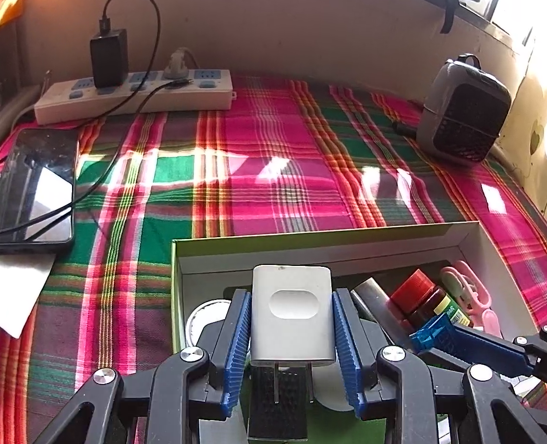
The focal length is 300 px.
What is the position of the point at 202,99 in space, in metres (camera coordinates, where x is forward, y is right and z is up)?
(0.312, -0.083, 0.140)

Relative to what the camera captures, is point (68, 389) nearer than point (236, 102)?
Yes

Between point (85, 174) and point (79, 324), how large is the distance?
0.14 m

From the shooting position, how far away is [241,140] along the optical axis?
0.954 ft

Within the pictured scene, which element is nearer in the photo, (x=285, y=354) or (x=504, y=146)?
(x=285, y=354)

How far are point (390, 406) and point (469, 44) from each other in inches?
23.36

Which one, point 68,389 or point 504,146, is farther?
point 504,146

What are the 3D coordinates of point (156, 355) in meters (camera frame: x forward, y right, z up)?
(0.145, -0.066, -0.075)

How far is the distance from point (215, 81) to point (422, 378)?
1.157 ft

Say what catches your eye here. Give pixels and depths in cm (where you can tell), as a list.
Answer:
- white charger (292, 318): 10.8 cm
- phone (33, 188)

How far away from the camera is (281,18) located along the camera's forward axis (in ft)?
1.19

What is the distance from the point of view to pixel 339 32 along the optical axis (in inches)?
15.07

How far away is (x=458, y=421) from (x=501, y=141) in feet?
2.17

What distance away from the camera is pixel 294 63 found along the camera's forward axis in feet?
1.37

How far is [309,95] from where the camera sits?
399 millimetres

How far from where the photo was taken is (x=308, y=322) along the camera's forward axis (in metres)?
0.11

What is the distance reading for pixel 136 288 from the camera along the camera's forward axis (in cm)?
16.8

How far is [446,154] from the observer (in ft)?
1.09
